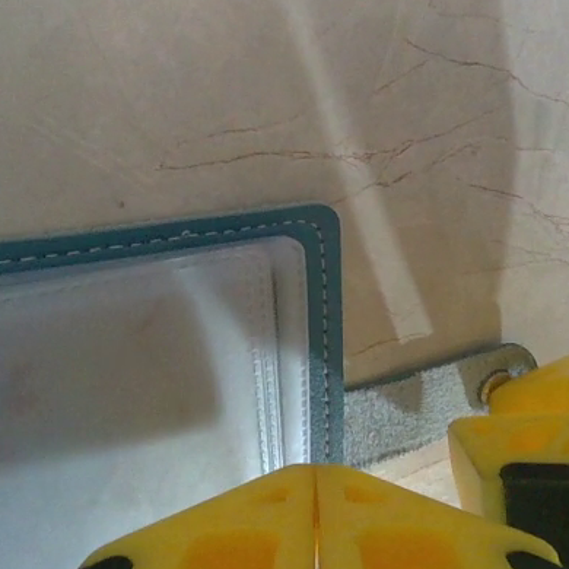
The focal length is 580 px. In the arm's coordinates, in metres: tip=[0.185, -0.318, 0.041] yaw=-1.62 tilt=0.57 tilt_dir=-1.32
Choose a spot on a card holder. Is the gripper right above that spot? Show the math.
Card holder: pixel (323, 320)
Going straight down, the gripper lands at: (279, 456)
Error right in the image ≈ 0.012 m
Error up in the image ≈ 0.023 m
Image right, in the arm's axes = (cos(yaw), sin(yaw)) = (cos(-1.62), sin(-1.62)) = (-0.049, -0.999)
Image up, in the arm's axes = (-sin(yaw), cos(yaw)) = (0.999, -0.049)
Move = error right × image right + error up × image up = 0.012 × (-0.049, -0.999) + 0.023 × (0.999, -0.049) = (0.022, -0.013) m
New position = tip + move = (0.185, -0.318) + (0.022, -0.013) = (0.207, -0.331) m
Length of the move = √(0.022² + (-0.013)²) = 0.026 m
Lined up (within 0.02 m)? 0.026 ≥ 0.02, so no
